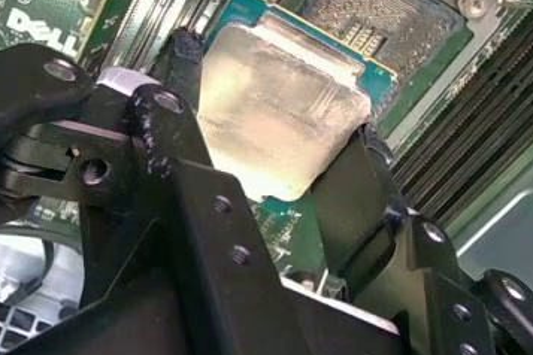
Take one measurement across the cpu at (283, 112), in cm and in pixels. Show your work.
Actual size: about 4.2 cm
Edges: (202, 65), (344, 147)
Apparent size = sqrt((344 - 202)^2 + (147 - 65)^2) = 164 px
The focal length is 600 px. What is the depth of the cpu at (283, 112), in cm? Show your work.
Depth = focal length * actual size / apparent size = 600 * 4.2 / 164 = 15.4 cm
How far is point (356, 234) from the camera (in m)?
0.131
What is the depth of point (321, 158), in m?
0.152
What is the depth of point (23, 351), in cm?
6.1
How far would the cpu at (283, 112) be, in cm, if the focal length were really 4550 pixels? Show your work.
Depth = focal length * actual size / apparent size = 4550 * 4.2 / 164 = 116.5 cm
